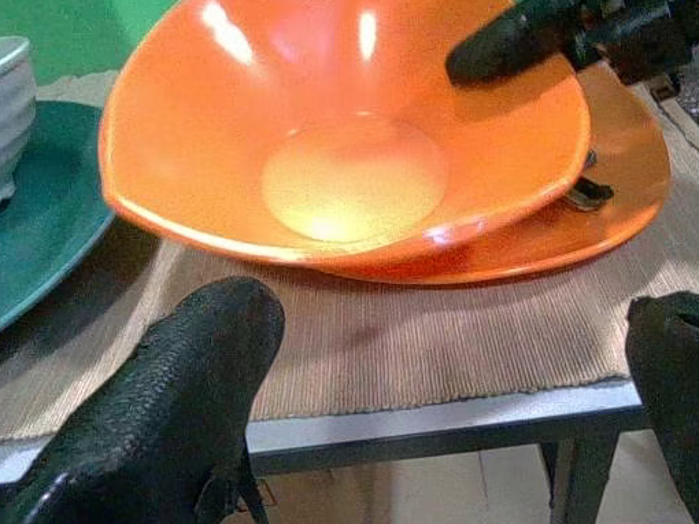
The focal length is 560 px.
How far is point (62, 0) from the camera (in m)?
0.376
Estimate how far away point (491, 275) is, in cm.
20.2
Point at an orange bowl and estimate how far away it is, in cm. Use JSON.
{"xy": [285, 122], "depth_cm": 27.9}
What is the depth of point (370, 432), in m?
0.175
